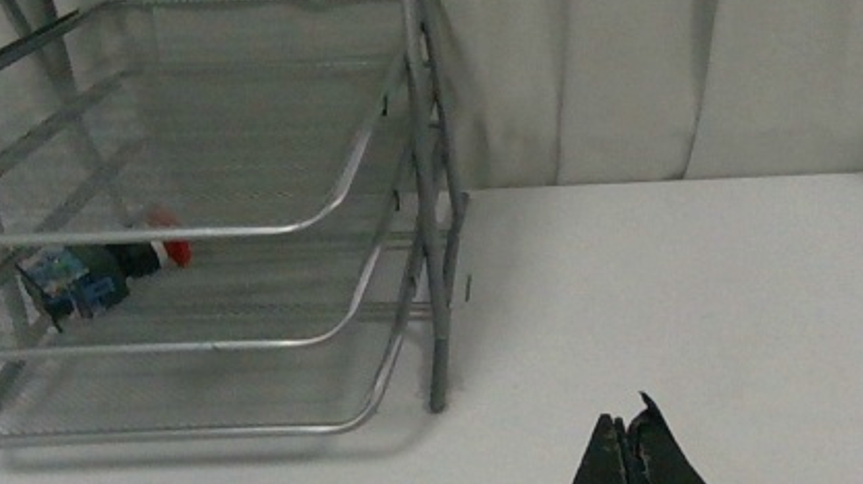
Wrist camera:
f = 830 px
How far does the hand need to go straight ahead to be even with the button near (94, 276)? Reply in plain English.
Along where the gripper points, the separation between its tips and the button near (94, 276) is 29.1 cm.

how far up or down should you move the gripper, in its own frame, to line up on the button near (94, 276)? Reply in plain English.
The up/down move of the end effector in its own frame that lines it up with the button near (94, 276) is 16.1 cm down.

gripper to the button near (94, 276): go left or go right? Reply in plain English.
To bring the tool in line with the button near (94, 276), nudge it left.

